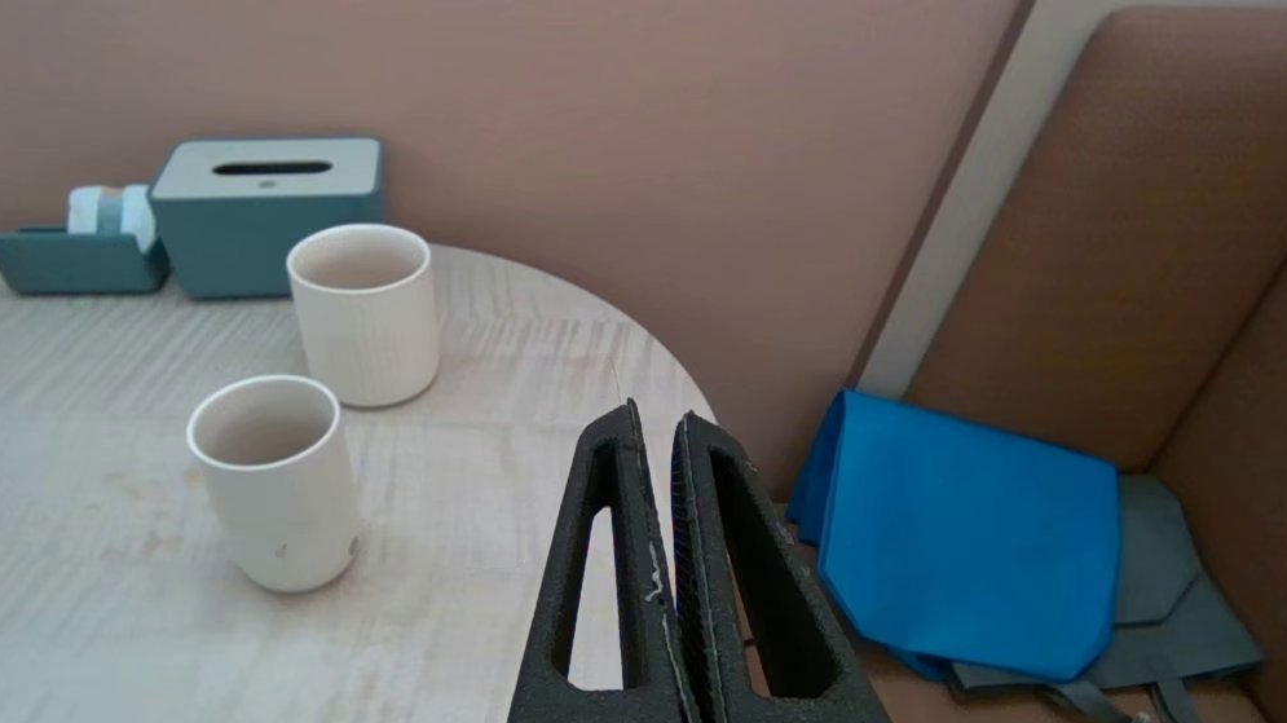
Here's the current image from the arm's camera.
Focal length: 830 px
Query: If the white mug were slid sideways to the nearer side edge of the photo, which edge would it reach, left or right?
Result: left
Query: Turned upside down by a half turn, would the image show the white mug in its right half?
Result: yes
